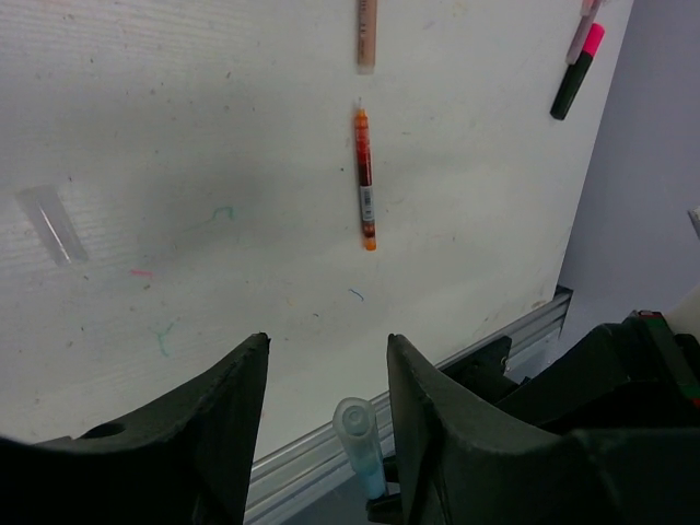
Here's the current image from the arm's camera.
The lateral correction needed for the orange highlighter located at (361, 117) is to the right.
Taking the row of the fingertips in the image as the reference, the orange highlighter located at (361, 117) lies above it.
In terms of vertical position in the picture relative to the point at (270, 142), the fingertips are further down.
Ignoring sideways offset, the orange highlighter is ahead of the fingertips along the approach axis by 0.208 m.
